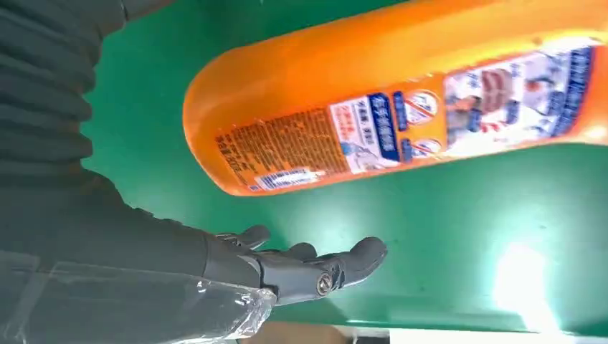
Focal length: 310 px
| foreground pick, the bottle at <402, 107> vs point <513, 261> | The bottle at <402, 107>. |
| point <530, 183> vs point <528, 49> depth delta | 6 inches. |
| depth reading for point <329, 54> | 5 inches. |
| distance camera to point <366, 79> | 5 inches. |
| farther from viewpoint point <531, 282> vs point <494, 77> | Point <531, 282>. |
| point-to-point distance the bottle at <402, 107>–point <530, 183> | 8 inches. |
